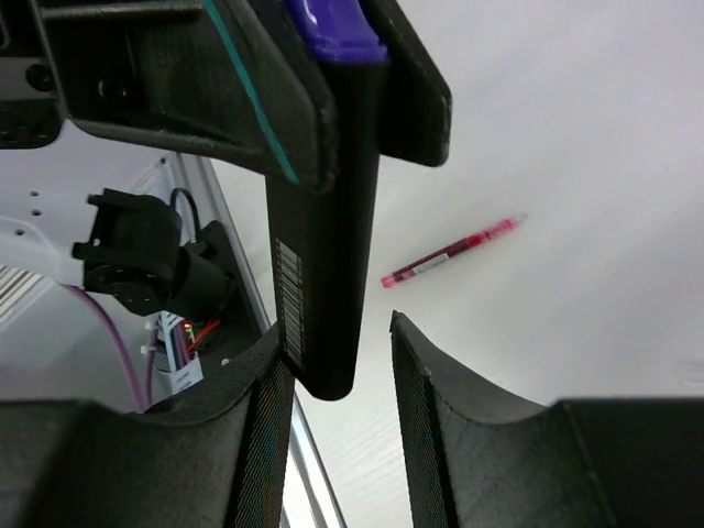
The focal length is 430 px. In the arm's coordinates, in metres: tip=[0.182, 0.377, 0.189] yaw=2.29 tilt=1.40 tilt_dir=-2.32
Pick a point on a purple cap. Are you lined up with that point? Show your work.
Purple cap: at (336, 30)
Spot straight below the gripper: (475, 410)
Offset right in the image ≈ 0.050 m, after correcting for the viewing angle (in raw pixels, the point is left of the landing spot)
Offset up in the image ≈ 0.004 m
Image right, in the arm's axes = (cos(yaw), sin(yaw)) = (cos(2.29), sin(2.29)) = (-0.659, 0.752)
Image up, in the arm's axes = (-sin(yaw), cos(yaw)) = (-0.752, -0.659)
Move = offset right × image right + offset up × image up = 0.050 × (-0.659, 0.752) + 0.004 × (-0.752, -0.659) = (-0.036, 0.035) m
Target = tip + move = (0.182, 0.377) + (-0.036, 0.035) = (0.146, 0.412) m
Distance to move = √((-0.036)² + 0.035²) = 0.050 m
Lined up (within 0.02 m)? 0.050 ≥ 0.02, so no
